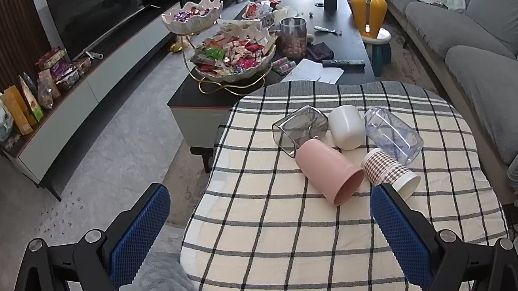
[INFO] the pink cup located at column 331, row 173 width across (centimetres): 7
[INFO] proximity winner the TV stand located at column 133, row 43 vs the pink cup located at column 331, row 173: pink cup
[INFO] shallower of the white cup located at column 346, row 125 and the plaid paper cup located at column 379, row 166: plaid paper cup
